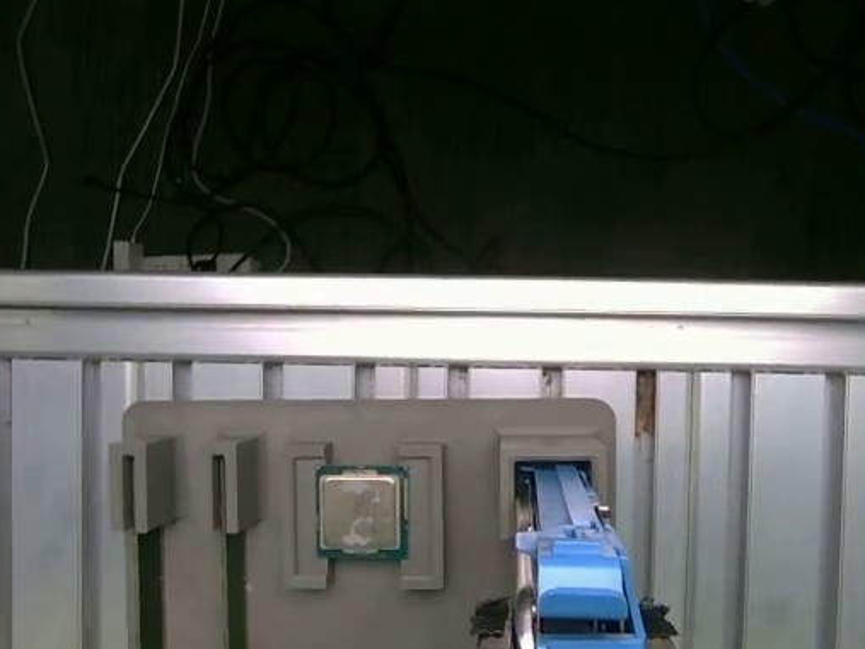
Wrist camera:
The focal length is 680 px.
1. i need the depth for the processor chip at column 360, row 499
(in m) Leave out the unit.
0.266
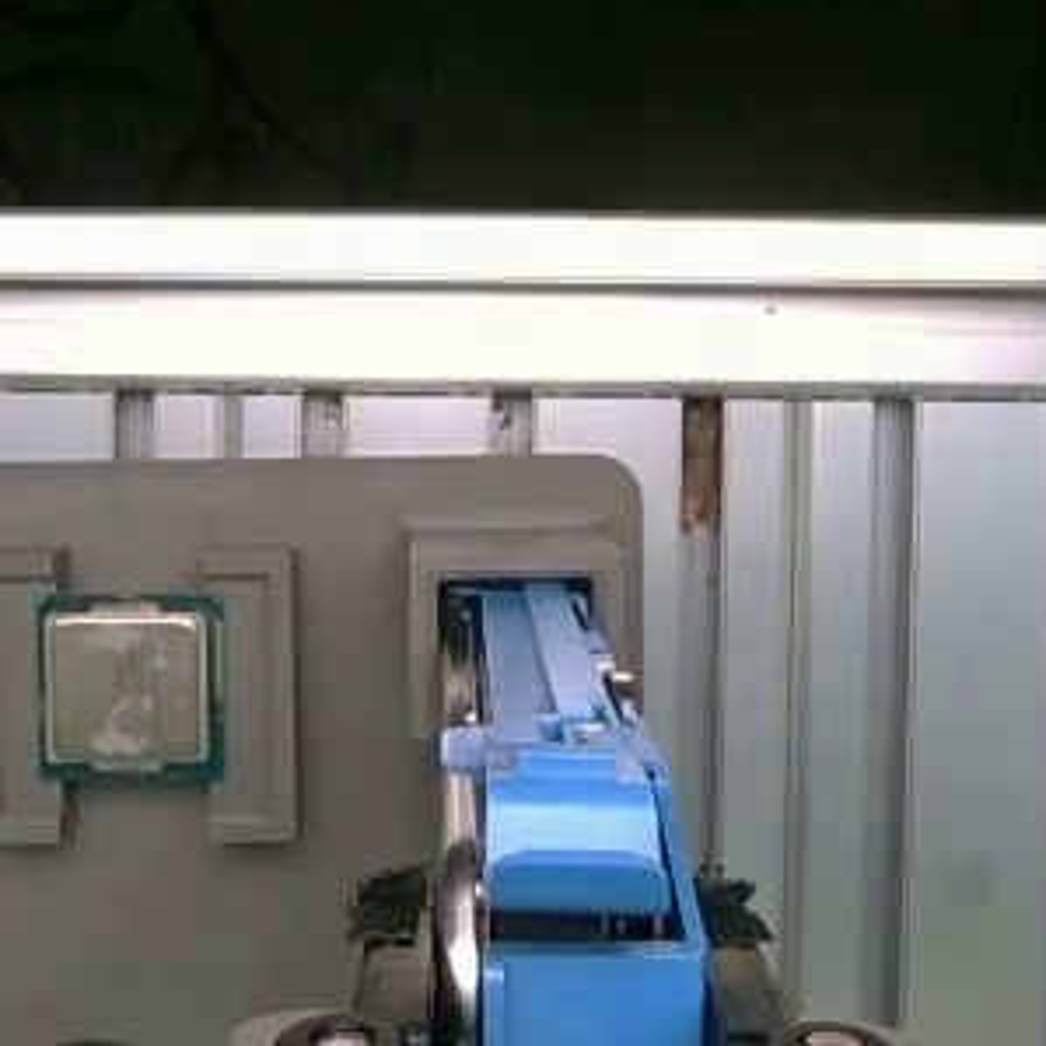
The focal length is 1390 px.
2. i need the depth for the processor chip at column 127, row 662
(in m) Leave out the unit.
0.271
